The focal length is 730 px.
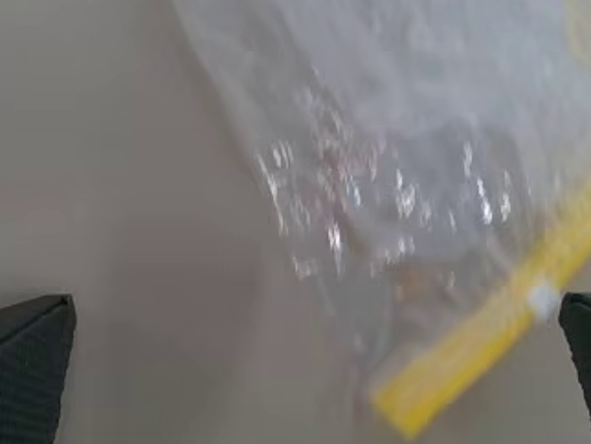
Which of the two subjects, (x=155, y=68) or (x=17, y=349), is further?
(x=155, y=68)

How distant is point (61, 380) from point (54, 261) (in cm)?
1.9

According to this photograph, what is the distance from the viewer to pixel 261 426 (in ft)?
0.405

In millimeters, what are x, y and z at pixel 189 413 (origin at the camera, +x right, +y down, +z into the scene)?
(-17, 31, 114)

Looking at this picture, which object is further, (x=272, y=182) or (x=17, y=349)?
(x=272, y=182)

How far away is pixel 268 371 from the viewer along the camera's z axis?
0.417 ft

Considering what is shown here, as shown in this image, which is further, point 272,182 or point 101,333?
point 272,182

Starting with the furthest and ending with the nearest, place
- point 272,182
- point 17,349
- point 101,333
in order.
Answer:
point 272,182 > point 101,333 > point 17,349

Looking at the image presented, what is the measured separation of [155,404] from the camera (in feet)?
0.359

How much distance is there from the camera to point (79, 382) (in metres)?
0.102

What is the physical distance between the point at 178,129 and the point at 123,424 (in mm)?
49

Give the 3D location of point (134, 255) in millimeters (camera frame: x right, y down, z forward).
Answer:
(-25, 5, 113)

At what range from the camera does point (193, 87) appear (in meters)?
0.125

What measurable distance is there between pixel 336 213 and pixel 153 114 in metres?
0.043

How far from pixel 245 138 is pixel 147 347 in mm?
43

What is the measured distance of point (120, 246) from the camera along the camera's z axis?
111 millimetres

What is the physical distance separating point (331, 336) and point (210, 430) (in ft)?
0.110

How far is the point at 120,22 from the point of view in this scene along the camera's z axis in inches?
4.61

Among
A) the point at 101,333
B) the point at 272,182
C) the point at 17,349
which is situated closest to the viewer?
the point at 17,349

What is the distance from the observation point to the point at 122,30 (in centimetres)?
11.7

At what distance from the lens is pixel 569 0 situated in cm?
22.8

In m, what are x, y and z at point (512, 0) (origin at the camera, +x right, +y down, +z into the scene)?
(0.059, -0.060, 0.204)

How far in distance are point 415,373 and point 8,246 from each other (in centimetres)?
8.6
